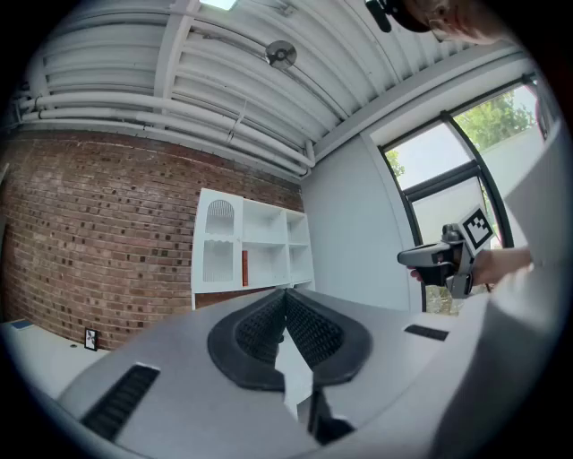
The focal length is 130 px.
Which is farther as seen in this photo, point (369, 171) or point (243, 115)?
point (369, 171)

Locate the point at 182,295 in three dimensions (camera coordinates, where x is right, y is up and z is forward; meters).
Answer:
(-0.785, -0.517, 0.808)

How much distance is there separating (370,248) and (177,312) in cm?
173.7

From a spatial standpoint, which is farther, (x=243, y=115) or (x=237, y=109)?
(x=237, y=109)

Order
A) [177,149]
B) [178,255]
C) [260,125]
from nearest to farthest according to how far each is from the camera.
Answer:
[178,255] < [177,149] < [260,125]

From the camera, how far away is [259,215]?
4.285ft

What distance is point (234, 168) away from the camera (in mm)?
1393

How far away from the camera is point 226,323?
6.1 cm

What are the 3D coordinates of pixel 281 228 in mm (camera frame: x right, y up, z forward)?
(-41, -9, 1229)

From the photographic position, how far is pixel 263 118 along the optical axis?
1.303 meters

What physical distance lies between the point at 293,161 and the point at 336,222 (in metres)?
0.951

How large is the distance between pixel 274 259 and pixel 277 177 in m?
1.137

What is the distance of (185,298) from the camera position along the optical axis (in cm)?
81.7

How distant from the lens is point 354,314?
67 millimetres

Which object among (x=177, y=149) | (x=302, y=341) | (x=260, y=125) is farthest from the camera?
(x=260, y=125)

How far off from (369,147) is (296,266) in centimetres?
156.3

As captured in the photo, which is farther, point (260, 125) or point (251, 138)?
point (260, 125)

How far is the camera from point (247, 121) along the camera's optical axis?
50.06 inches

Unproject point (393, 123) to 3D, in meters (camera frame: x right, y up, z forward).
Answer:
(1.180, 1.143, 1.023)

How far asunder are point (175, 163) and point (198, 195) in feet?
1.347

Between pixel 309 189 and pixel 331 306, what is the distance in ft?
6.471

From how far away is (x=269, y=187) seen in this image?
166.3 cm

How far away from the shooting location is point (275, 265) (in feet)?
4.032
